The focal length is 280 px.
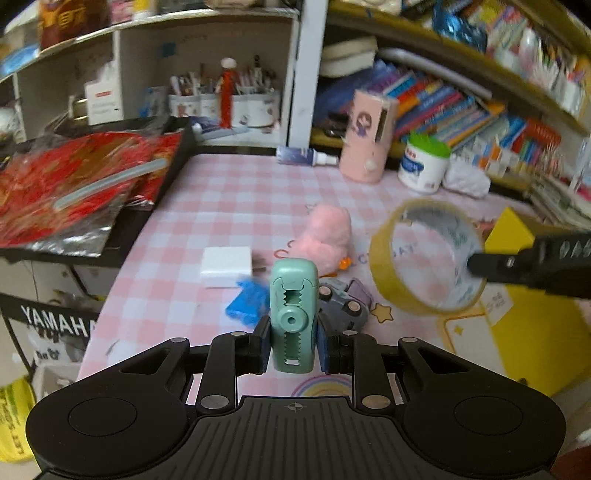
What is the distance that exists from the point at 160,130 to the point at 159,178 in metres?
0.12

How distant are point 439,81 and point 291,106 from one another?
0.37m

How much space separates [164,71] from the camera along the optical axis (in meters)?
0.61

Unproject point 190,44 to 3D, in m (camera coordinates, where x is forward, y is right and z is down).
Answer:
(0.577, -0.307, -0.604)

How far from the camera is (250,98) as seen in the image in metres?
0.60

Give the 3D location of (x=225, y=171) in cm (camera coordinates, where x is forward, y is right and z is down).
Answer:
(47.4, -13.0, -15.1)

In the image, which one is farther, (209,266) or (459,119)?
(459,119)

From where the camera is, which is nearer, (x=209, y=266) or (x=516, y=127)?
(x=209, y=266)

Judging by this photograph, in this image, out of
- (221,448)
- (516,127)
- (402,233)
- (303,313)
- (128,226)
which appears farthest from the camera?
(516,127)

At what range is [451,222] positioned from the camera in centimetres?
18.8

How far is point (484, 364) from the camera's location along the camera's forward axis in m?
0.24

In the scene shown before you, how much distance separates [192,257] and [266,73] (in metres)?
0.58

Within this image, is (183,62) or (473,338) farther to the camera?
(183,62)

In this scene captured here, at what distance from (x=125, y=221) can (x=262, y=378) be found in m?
0.27

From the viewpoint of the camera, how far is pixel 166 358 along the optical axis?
0.08 m

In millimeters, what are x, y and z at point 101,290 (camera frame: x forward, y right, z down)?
(926, -806, 147)

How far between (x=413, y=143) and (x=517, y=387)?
0.51m

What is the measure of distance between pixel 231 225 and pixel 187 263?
0.281 feet

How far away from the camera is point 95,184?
29.3 cm

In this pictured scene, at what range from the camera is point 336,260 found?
0.911ft

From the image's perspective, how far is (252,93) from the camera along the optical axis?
59.7cm

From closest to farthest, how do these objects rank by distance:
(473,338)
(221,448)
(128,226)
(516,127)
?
(221,448) < (473,338) < (128,226) < (516,127)

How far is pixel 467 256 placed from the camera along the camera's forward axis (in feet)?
0.61
